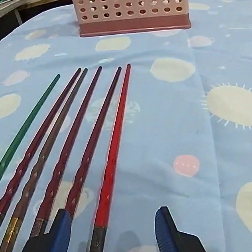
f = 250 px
Camera-to-surface at (129, 216) range in centimetres? Roughly is fine. 15 centimeters
distance from camera to the bright red chopstick at pixel (109, 174) in centimetres? Roughly is fine. 18 centimeters
How far away does the surface at (141, 197) sit from the point where this was shot in centimetres? Roughly is fine. 16 centimeters
What is the distance between the camera and the surface at (171, 119) in centimetres? Roughly is fine. 21 centimeters
For this image, determine the depth of the surface at (183, 47). Measure in centimetres. Roughly is fine. 31 centimeters
If you measured from the camera, would the surface at (131, 176) or the surface at (53, 87) be closer? The surface at (131, 176)
